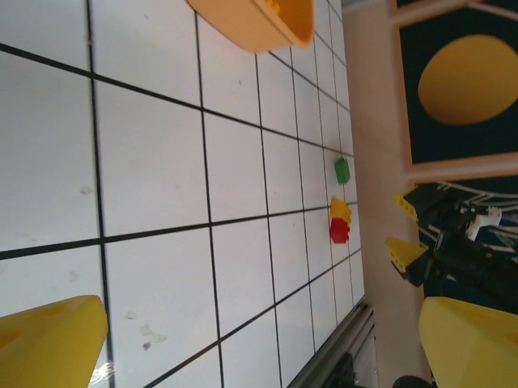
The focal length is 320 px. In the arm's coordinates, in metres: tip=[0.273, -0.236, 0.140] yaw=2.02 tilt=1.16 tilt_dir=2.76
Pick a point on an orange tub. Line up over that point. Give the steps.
Orange tub: pixel (260, 26)
Where the gripper would land: (37, 290)
Gap right in the image ≈ 0.127 m
Gap up in the image ≈ 0.220 m
Image right, in the arm's axes = (cos(yaw), sin(yaw)) = (cos(2.02), sin(2.02)) = (-0.434, 0.901)
Image up, in the arm's axes = (-sin(yaw), cos(yaw)) = (-0.901, -0.434)
Move = gap right × image right + gap up × image up = 0.127 × (-0.434, 0.901) + 0.220 × (-0.901, -0.434) = (-0.253, 0.019) m
Target = tip + move = (0.273, -0.236) + (-0.253, 0.019) = (0.020, -0.217) m
Length of the move = √((-0.253)² + 0.019²) = 0.254 m
Lined up before moving (within 0.02 m)? 0.254 ≥ 0.02, so no
